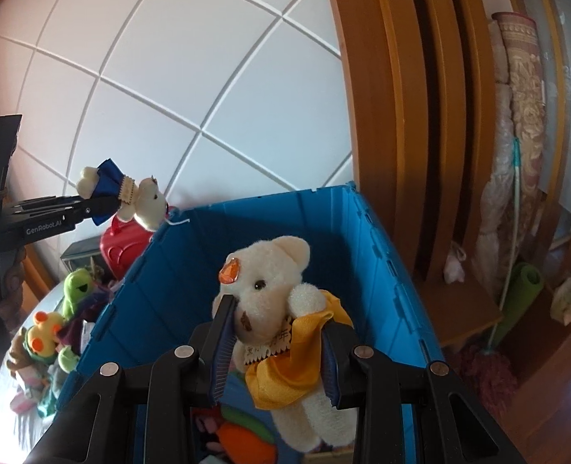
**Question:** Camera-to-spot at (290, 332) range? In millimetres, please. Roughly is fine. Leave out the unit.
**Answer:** 105

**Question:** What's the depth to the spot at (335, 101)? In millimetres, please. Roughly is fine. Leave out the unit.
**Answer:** 680

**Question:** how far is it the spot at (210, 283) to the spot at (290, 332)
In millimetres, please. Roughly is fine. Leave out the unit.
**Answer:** 545

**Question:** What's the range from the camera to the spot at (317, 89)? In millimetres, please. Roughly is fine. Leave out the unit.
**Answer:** 660

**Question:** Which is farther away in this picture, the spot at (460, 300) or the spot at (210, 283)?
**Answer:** spot at (460, 300)

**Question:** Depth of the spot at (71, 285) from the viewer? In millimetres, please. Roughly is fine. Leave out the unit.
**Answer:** 567

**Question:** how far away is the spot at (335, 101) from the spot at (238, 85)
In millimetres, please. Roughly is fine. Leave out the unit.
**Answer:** 286

